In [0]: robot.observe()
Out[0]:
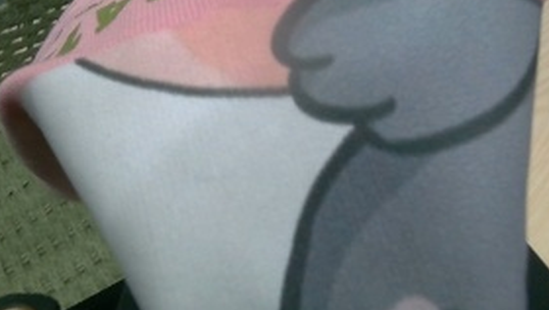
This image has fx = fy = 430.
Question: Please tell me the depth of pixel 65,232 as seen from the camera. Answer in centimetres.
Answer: The distance between the lens and pixel 65,232 is 27.7 cm.

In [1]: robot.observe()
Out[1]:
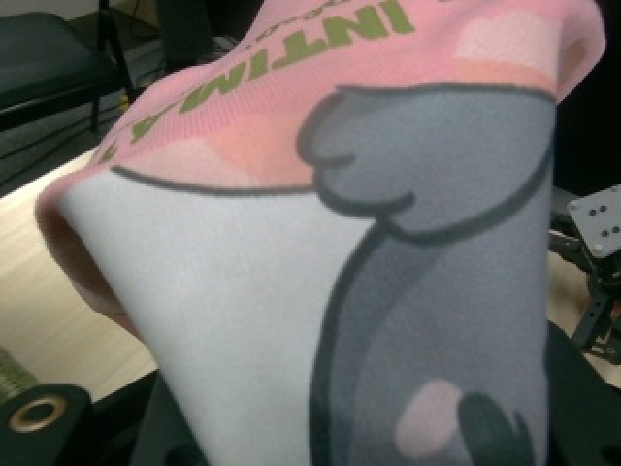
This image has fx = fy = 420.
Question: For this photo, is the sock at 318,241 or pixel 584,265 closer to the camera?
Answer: Of the sock at 318,241 and pixel 584,265, the one in front from the camera's view is the sock at 318,241.

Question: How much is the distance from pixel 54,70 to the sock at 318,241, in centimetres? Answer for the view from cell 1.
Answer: Measured in 3D, the distance from pixel 54,70 to the sock at 318,241 is 113.6 cm.

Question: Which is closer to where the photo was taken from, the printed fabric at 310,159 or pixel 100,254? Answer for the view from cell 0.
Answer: Measured from the camera, the closer of the printed fabric at 310,159 and pixel 100,254 is the printed fabric at 310,159.

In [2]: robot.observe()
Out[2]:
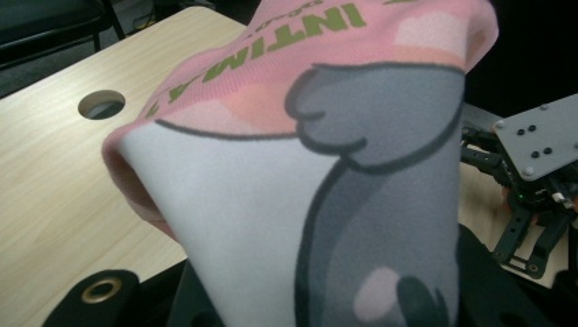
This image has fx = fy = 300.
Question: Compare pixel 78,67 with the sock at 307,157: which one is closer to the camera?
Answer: When pixel 78,67 and the sock at 307,157 are compared by distance to the camera, the closer is the sock at 307,157.

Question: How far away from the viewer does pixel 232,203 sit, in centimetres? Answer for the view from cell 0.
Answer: The z-distance from the camera to pixel 232,203 is 5.6 cm.

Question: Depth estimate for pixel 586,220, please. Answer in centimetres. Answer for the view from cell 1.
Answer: The estimated depth of pixel 586,220 from the camera is 32.7 cm.

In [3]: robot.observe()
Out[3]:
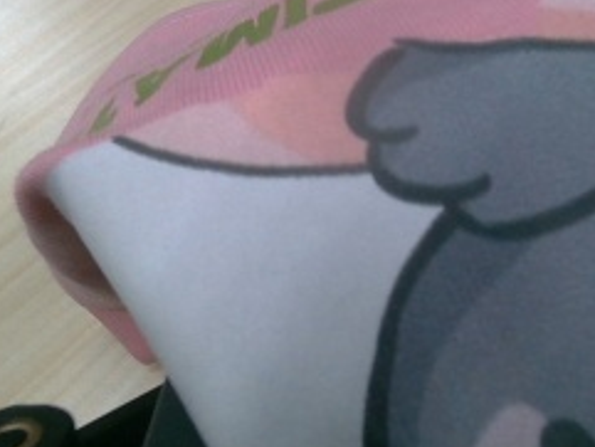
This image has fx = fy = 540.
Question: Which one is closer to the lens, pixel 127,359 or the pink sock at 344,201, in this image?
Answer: Out of pixel 127,359 and the pink sock at 344,201, closest to the camera is the pink sock at 344,201.

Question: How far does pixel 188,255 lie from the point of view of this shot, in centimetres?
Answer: Pixel 188,255 is at a depth of 6.3 cm.

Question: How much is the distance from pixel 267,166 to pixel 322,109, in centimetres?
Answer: Going straight from pixel 267,166 to pixel 322,109 covers 0.9 cm.

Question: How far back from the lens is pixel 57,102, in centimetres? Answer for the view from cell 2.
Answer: From the lens, pixel 57,102 is about 33.5 cm away.

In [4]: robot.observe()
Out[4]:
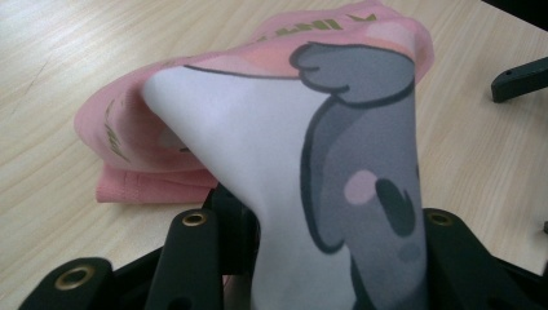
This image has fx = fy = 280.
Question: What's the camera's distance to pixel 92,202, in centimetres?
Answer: The scene depth at pixel 92,202 is 14.2 cm.

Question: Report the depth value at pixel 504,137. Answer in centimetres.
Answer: Seen from the camera, pixel 504,137 lies at a depth of 19.1 cm.

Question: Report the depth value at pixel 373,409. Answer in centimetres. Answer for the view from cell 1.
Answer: Measured from the camera, pixel 373,409 is 5.2 cm away.

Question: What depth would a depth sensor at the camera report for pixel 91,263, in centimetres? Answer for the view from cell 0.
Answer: The picture puts pixel 91,263 at a depth of 26.8 cm.

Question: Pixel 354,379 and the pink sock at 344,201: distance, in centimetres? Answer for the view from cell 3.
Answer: The actual distance between pixel 354,379 and the pink sock at 344,201 is close to 1.9 cm.

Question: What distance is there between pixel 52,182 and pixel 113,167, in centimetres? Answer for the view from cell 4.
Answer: Measured point to point, pixel 52,182 and pixel 113,167 are 4.3 cm apart.

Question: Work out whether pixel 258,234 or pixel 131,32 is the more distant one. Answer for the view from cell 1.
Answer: From the camera's viewpoint, the farther of pixel 258,234 and pixel 131,32 is pixel 131,32.

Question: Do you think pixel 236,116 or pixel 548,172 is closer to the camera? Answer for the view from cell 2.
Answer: Looking at pixel 236,116 and pixel 548,172, the camera sits closer to pixel 236,116.

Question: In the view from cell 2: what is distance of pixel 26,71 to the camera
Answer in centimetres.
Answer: Along the camera's viewing axis, pixel 26,71 is 123.4 cm out.

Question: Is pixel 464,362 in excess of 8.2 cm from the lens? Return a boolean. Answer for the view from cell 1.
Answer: false

